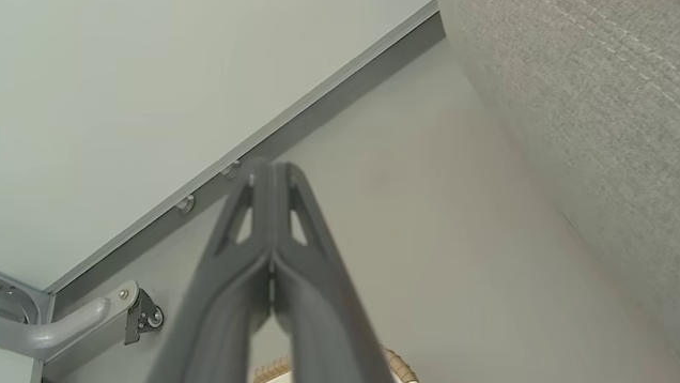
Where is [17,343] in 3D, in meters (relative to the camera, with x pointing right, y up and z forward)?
(-0.474, -0.230, 0.734)

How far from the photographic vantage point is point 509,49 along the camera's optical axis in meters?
0.29

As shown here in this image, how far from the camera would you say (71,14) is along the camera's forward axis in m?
0.56

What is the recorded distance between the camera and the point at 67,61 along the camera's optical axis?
1.955 ft

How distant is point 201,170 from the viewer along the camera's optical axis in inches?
30.66

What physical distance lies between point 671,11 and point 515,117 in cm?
12.5

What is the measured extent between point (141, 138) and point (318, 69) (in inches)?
10.49

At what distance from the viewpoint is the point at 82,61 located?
602mm

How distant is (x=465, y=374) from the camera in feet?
1.73

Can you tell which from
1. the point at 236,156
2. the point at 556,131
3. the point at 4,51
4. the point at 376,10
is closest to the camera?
the point at 556,131

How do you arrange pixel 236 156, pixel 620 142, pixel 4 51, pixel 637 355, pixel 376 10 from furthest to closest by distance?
pixel 236 156, pixel 376 10, pixel 4 51, pixel 637 355, pixel 620 142

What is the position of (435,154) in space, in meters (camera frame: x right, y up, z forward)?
(0.114, 0.046, 0.663)

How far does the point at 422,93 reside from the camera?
725 millimetres

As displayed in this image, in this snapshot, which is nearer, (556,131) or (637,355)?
(556,131)

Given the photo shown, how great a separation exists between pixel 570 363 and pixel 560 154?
0.27 meters

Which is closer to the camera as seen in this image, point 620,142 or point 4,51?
point 620,142

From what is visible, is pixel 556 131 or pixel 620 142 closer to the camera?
pixel 620 142

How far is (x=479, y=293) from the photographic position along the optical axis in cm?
55.5

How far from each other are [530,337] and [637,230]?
29.5cm

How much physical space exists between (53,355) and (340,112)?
1.874 feet

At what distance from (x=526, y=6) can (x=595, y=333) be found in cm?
32.3

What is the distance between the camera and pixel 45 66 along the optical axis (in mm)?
591

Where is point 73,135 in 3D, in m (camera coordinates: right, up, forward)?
(-0.364, 0.074, 0.670)
